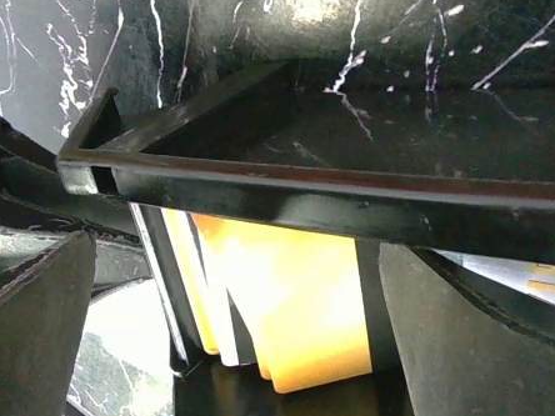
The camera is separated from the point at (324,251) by 15 cm.
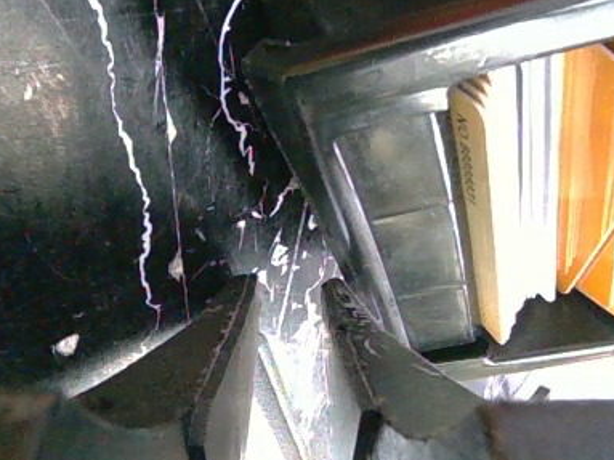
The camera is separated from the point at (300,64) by 9 cm.
